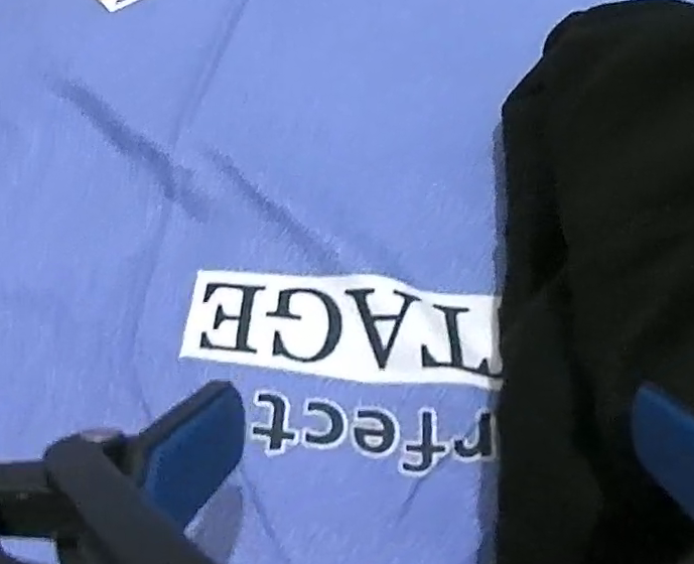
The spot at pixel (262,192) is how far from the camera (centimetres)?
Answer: About 27.4 centimetres from the camera.
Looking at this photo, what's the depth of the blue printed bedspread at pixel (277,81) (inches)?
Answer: The depth is 12.2 inches.
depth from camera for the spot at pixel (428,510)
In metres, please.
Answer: Around 0.208 metres.
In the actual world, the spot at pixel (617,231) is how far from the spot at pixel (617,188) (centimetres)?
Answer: My estimate is 1.5 centimetres.
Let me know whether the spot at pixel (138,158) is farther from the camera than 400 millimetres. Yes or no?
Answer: No.
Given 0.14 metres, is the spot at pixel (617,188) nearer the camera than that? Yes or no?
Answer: No.
